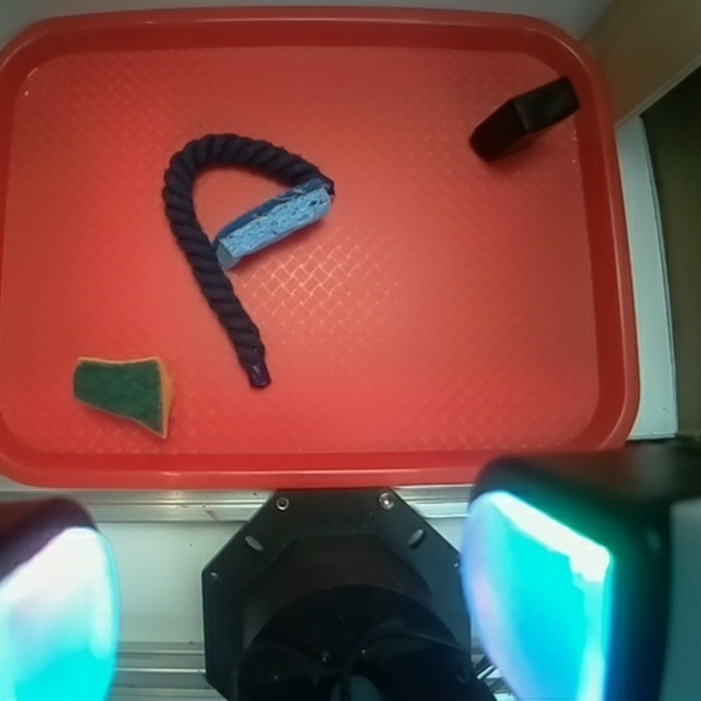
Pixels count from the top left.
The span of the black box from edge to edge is 0.024 m.
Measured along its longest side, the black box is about 0.064 m.
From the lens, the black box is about 0.259 m away.
